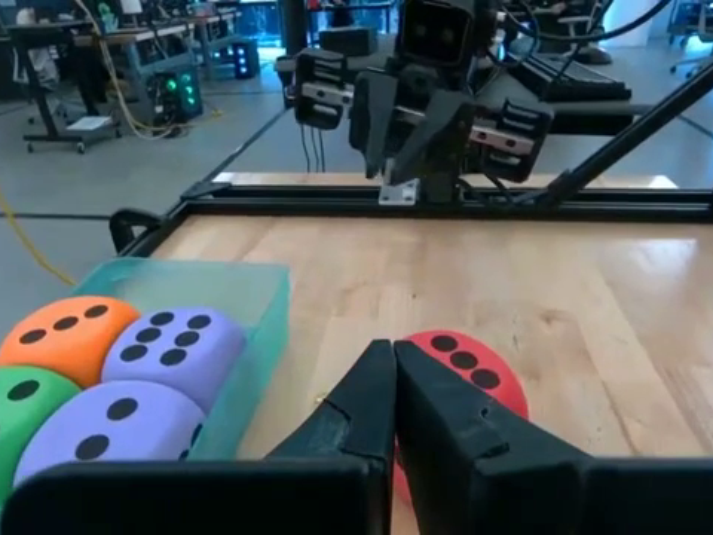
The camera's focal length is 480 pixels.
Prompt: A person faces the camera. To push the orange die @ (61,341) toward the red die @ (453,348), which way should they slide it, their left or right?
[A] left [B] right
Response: [A]

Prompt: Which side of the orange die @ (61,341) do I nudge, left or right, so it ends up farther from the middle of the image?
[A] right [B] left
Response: [A]

